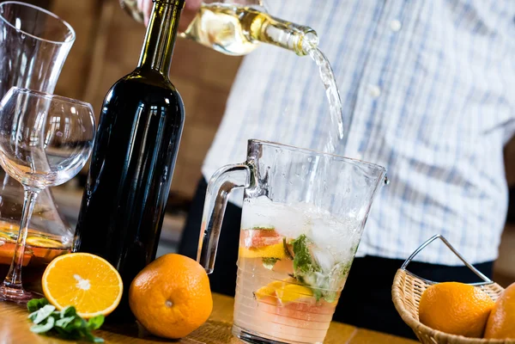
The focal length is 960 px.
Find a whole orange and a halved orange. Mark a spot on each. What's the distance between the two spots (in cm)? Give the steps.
Whole orange: pixel (171, 296), depth ≈ 90.5 cm
Halved orange: pixel (82, 284), depth ≈ 89.8 cm
Difference in the image plane ≈ 8.3 cm
Depth difference = 90.5 - 89.8 = 0.7 cm
Total distance = √(difference in the image plane² + depth difference²) = √(8.3² + 0.7²) = 8.3 cm
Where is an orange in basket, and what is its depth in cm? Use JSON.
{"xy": [456, 309], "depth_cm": 92.5}
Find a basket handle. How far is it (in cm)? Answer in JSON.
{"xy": [454, 251], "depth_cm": 103.6}
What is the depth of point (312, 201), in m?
0.939
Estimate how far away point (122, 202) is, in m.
0.936
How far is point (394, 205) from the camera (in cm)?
144.5
